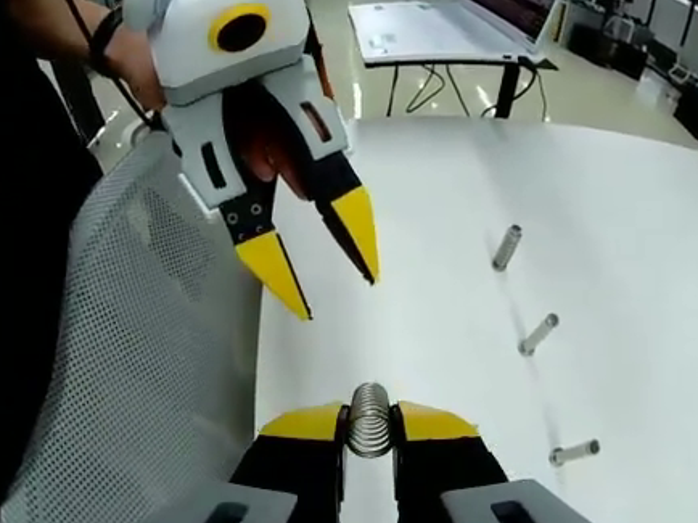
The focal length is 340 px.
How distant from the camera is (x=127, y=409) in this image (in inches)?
7.95

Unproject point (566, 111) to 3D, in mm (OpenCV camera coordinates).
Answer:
(1734, -1201, 2126)

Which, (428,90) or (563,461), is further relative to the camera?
(428,90)

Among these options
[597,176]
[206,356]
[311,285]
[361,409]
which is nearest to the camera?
[361,409]

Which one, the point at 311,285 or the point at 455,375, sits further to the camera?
the point at 311,285

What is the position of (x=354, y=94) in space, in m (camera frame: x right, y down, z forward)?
(0.033, -1.215, 2.266)

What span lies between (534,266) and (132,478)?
425 mm

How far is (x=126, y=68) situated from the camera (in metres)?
0.163

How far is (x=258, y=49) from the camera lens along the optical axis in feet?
0.425

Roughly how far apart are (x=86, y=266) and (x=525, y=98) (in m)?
2.928

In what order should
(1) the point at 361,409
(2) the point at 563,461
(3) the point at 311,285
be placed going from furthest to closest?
(3) the point at 311,285
(2) the point at 563,461
(1) the point at 361,409

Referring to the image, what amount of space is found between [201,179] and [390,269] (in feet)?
0.732

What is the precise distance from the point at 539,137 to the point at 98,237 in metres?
0.611

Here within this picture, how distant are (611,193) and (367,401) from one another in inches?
19.98

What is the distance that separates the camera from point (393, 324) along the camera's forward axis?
300 millimetres

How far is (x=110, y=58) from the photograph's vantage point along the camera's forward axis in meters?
0.165

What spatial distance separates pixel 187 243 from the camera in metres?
0.281

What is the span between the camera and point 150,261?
24.5 cm

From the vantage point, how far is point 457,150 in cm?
45.8

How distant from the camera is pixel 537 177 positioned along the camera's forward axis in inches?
16.50

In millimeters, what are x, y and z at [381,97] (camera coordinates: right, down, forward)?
(227, -1170, 2222)

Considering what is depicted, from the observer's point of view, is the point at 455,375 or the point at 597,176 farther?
the point at 597,176

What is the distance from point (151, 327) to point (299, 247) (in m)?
0.175
